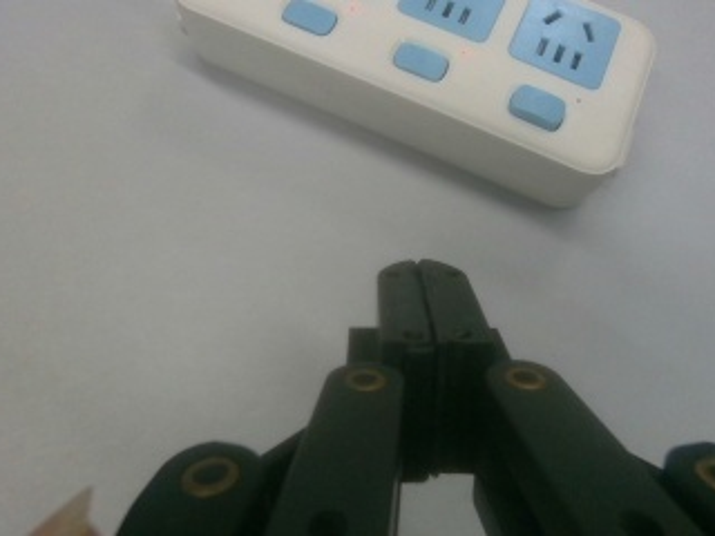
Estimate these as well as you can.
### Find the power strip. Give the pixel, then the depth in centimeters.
[427, 77], 16 cm

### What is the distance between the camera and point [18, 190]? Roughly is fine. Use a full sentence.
The depth of point [18, 190] is 18 cm.

